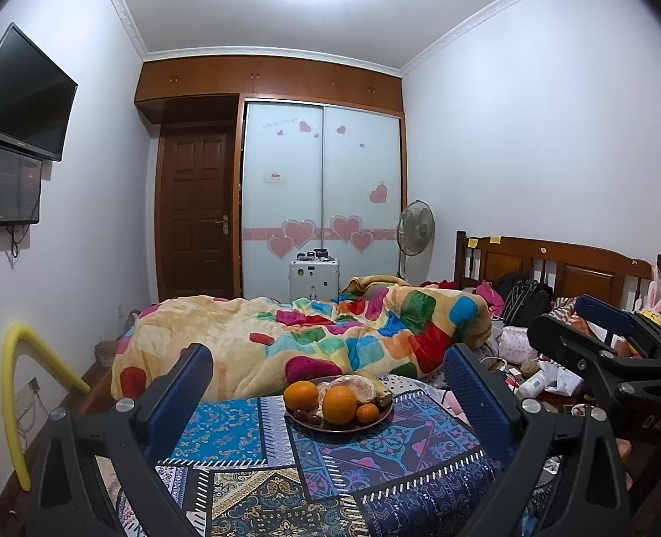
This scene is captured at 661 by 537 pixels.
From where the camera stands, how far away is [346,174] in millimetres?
2367

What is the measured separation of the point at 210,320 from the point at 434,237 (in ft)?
6.046

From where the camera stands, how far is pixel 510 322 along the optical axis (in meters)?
1.060

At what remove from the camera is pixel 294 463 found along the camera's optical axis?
330mm

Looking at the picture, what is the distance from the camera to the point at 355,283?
1428 mm

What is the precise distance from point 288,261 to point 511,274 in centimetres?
170.0

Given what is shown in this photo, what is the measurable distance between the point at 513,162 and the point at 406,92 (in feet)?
5.049

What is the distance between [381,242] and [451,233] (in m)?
0.713

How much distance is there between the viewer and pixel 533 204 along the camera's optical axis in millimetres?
1224

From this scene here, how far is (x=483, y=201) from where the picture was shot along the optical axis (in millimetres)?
1619

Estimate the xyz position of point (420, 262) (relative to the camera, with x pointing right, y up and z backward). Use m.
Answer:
(0.777, 0.051, -2.335)

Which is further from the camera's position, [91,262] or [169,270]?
[169,270]

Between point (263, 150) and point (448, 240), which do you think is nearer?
point (448, 240)

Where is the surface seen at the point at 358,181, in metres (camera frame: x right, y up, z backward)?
(0.252, 0.773, -2.405)

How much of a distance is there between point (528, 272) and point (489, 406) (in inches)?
62.71

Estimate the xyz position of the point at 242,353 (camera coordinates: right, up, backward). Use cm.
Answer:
(-25.1, -24.1, -74.6)

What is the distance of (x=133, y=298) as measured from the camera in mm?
2087

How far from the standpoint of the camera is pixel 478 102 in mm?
1490

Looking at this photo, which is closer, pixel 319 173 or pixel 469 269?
pixel 469 269

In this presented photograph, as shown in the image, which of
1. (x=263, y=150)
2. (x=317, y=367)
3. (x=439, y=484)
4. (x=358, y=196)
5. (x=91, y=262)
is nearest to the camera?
(x=439, y=484)

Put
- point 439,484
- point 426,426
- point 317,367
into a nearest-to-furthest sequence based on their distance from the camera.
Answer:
point 439,484 → point 426,426 → point 317,367

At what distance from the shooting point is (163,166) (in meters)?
2.419

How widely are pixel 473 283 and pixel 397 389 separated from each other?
1.451 metres
